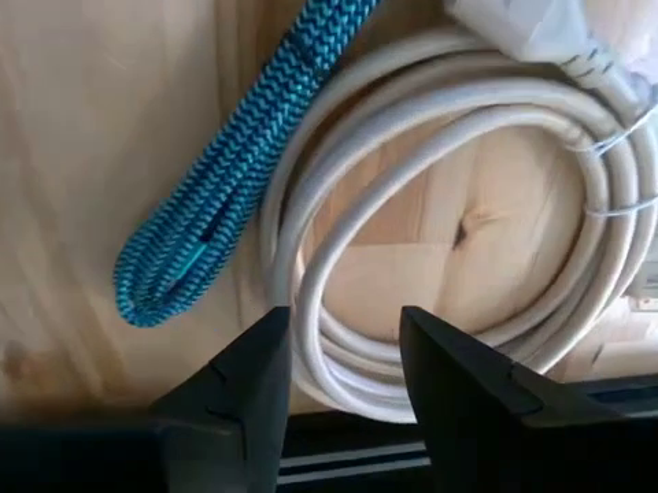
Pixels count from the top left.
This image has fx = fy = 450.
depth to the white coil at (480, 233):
17.1 cm.
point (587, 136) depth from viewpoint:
13.8 cm.
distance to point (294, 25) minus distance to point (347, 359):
-7.3 cm.
